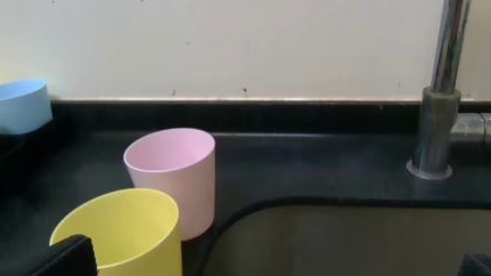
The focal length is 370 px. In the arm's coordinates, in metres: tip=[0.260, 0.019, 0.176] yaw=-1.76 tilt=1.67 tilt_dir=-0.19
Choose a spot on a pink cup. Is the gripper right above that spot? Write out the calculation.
Pink cup: at (171, 178)
Where the gripper would land: below the picture
Error right in the picture ~ -0.093 m
Error up in the picture ~ 0.141 m
Picture right, in the arm's axes = (cos(yaw), sin(yaw)) = (cos(-1.76), sin(-1.76)) = (-0.188, -0.982)
Picture up, in the arm's axes = (-sin(yaw), cos(yaw)) = (0.982, -0.188)
Move = error right * picture right + error up * picture up = -0.093 * (-0.188, -0.982) + 0.141 * (0.982, -0.188) = (0.156, 0.065) m
Target = tip + move = (0.260, 0.019) + (0.156, 0.065) = (0.416, 0.084) m
Length of the move = sqrt(0.156**2 + 0.065**2) = 0.169 m
Lined up (within 0.02 m)? 0.169 >= 0.02, so no
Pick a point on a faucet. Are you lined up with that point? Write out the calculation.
Faucet: at (447, 61)
Where the gripper would land: below the picture
Error right in the picture ~ 0.132 m
Error up in the picture ~ 0.264 m
Picture right, in the arm's axes = (cos(yaw), sin(yaw)) = (cos(-1.76), sin(-1.76)) = (-0.188, -0.982)
Picture up, in the arm's axes = (-sin(yaw), cos(yaw)) = (0.982, -0.188)
Move = error right * picture right + error up * picture up = 0.132 * (-0.188, -0.982) + 0.264 * (0.982, -0.188) = (0.234, -0.179) m
Target = tip + move = (0.260, 0.019) + (0.234, -0.179) = (0.494, -0.160) m
Length of the move = sqrt(0.234**2 + (-0.179)**2) = 0.295 m
Lined up (within 0.02 m)? 0.295 >= 0.02, so no
